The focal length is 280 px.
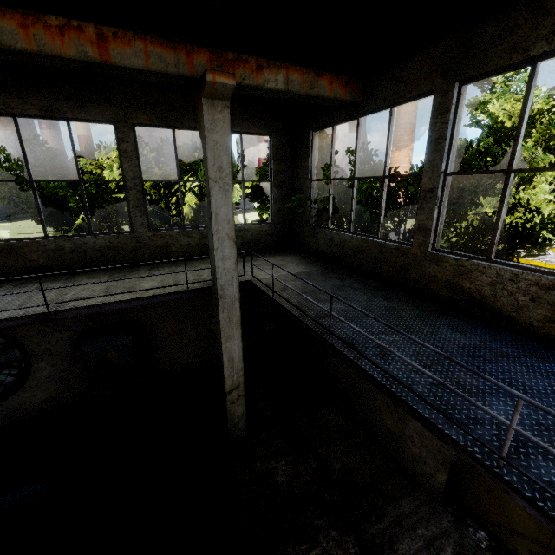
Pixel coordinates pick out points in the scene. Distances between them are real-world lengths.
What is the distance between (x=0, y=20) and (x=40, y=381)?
7.66 m

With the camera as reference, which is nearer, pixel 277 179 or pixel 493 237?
pixel 493 237

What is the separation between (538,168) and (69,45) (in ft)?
21.0

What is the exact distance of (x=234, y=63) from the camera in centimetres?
468

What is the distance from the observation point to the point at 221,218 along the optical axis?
5.29 metres

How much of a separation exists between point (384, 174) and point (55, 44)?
5653 millimetres

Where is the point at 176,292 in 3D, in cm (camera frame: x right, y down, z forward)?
(-211, 32, 579)

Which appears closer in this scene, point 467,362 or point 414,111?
point 467,362

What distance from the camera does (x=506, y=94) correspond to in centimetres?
941

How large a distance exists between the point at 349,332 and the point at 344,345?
380 mm

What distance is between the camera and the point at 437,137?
4602 mm

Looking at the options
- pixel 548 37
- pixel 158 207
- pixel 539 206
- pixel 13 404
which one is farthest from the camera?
pixel 158 207

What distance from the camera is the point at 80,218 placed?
18.4 m

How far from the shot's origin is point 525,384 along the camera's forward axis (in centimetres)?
300

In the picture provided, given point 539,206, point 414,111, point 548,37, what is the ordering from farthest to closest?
point 414,111 > point 539,206 > point 548,37

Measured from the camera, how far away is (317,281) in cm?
633

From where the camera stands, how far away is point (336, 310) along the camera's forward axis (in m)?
4.85

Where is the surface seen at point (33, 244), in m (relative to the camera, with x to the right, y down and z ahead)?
(-5.72, -0.76, 6.50)

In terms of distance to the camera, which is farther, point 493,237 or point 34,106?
point 34,106

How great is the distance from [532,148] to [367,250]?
863 centimetres

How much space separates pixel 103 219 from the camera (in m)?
19.5

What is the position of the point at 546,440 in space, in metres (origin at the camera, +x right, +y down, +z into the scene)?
(2.27, 1.37, 2.34)

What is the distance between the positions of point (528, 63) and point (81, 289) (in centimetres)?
832
